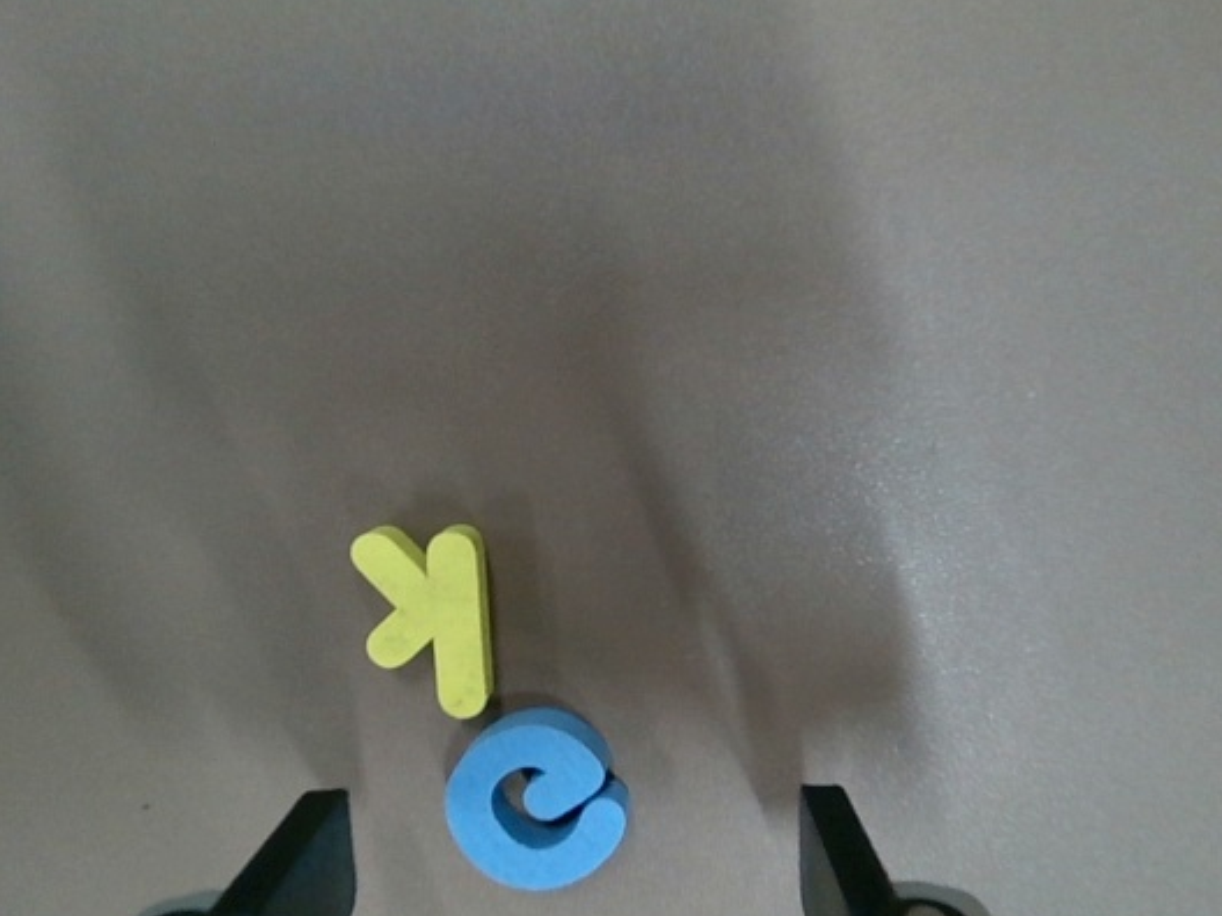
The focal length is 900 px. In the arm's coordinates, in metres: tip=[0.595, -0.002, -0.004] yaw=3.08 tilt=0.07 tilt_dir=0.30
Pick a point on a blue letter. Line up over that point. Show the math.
Blue letter: pixel (539, 801)
Spot straight below the gripper: (574, 829)
Offset right in the picture ~ -0.005 m
Offset up in the picture ~ 0.007 m
Picture right, in the arm's axes = (cos(yaw), sin(yaw)) = (cos(3.08), sin(3.08)) = (-0.998, 0.062)
Picture up, in the arm's axes = (-sin(yaw), cos(yaw)) = (-0.062, -0.998)
Move = offset right * picture right + offset up * picture up = -0.005 * (-0.998, 0.062) + 0.007 * (-0.062, -0.998) = (0.005, -0.007) m
Goal = tip + move = (0.595, -0.002) + (0.005, -0.007) = (0.600, -0.009) m
Distance to move = sqrt(0.005**2 + (-0.007)**2) = 0.009 m
Already lined up (within 0.02 m)? 0.009 < 0.02, so yes
